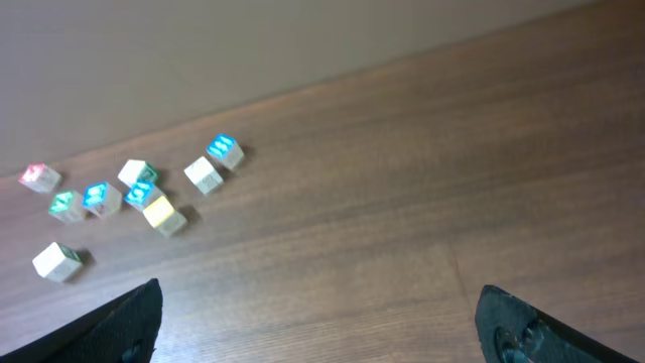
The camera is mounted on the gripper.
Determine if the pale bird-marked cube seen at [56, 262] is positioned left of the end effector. Yes
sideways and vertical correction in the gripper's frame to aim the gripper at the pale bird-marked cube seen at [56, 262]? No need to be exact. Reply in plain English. Move 12 inches left and 7 inches down.
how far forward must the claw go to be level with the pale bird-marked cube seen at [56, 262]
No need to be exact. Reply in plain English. Around 9 inches forward.
